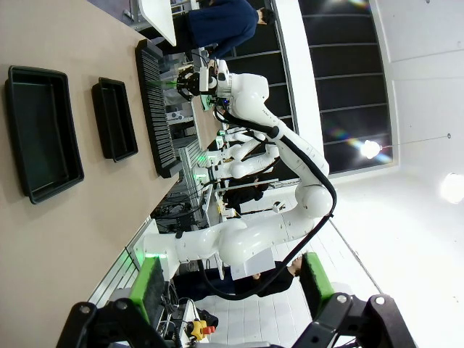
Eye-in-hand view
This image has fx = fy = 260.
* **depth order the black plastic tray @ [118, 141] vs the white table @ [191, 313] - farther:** The white table
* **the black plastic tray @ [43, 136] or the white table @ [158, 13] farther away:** The white table
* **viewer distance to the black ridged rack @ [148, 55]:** 0.82 metres
